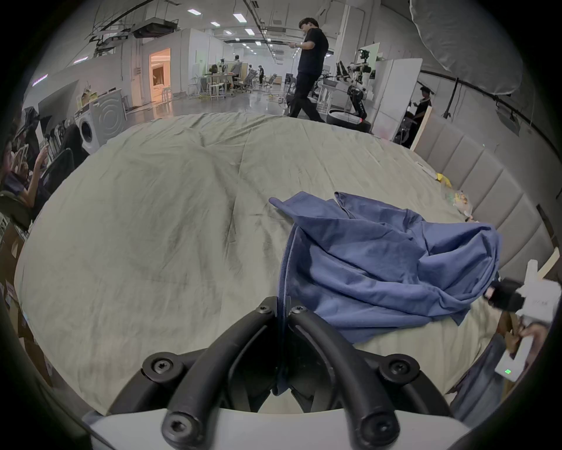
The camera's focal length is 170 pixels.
- nearer of pixel x=379, y=202 and pixel x=369, y=177: pixel x=379, y=202
- pixel x=298, y=173 depth estimate: 363 mm
- pixel x=204, y=103 camera depth: 3308 mm
- sensor-to-pixel x=232, y=267 distance: 198 mm
- Euclidean distance pixel x=369, y=177 to pixel x=298, y=173: 225 mm
- pixel x=362, y=160–pixel x=379, y=202 distance: 250 mm
- depth order pixel x=362, y=160 vs pixel x=196, y=269 - farther: pixel x=362, y=160
